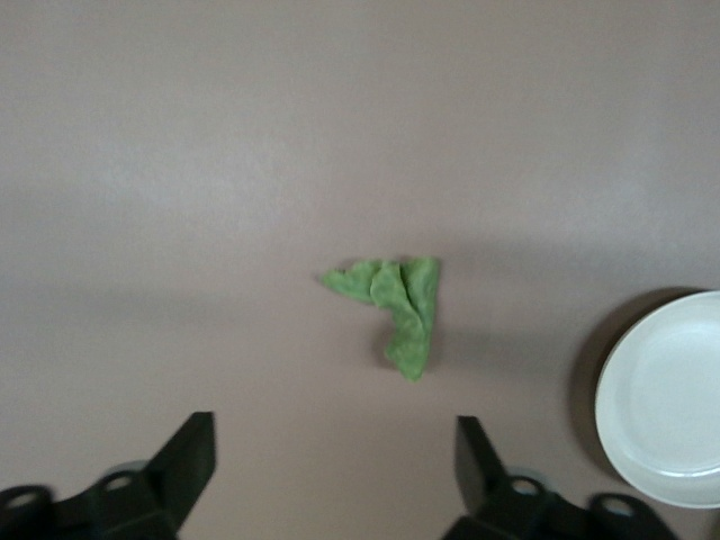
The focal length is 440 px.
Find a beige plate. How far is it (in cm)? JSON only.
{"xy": [664, 399], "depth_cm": 39.5}
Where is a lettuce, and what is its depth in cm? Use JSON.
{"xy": [394, 306], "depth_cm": 38.3}
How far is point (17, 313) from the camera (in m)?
0.398
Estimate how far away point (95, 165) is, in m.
0.380
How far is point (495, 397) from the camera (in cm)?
40.4
